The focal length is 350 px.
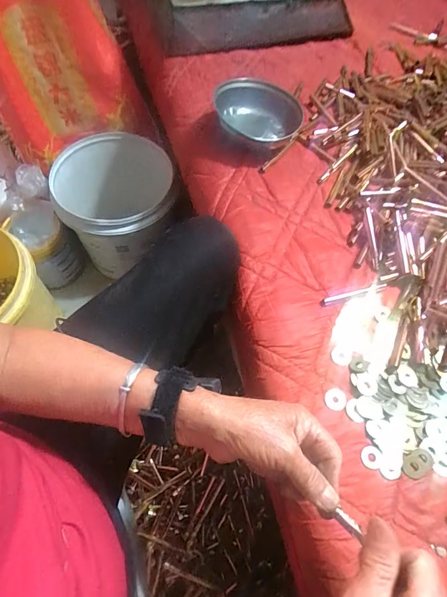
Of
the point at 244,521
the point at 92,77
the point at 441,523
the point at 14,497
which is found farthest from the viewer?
the point at 92,77

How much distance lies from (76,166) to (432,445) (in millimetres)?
861

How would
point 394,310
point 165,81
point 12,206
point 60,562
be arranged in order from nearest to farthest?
point 60,562 < point 394,310 < point 165,81 < point 12,206

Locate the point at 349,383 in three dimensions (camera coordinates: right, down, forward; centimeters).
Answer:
(14.4, 9.7, 39.9)

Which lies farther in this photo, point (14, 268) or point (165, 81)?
point (14, 268)

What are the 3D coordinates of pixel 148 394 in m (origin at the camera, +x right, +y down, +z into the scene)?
(-0.062, 0.079, 0.287)

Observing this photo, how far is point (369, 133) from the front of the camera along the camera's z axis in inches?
22.35

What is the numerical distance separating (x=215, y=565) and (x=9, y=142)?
1.266 metres

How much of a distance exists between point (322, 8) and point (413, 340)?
0.628m

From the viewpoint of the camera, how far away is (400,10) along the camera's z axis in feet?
2.764

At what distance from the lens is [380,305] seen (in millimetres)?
454

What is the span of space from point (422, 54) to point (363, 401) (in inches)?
28.97

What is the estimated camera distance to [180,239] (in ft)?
1.429

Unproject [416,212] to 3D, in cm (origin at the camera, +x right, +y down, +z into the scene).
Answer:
(26.4, -11.8, 47.6)

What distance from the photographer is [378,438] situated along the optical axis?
14.71 inches

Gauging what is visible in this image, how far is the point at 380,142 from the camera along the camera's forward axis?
1.806 ft

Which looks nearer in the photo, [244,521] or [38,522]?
[38,522]

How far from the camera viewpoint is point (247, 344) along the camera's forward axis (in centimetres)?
42.0

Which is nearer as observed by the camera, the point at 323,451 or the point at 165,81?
the point at 323,451

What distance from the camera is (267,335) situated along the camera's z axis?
42.1cm

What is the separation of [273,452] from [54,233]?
762 millimetres

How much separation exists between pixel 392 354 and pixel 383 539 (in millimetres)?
223

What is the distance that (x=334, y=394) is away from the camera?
392 mm
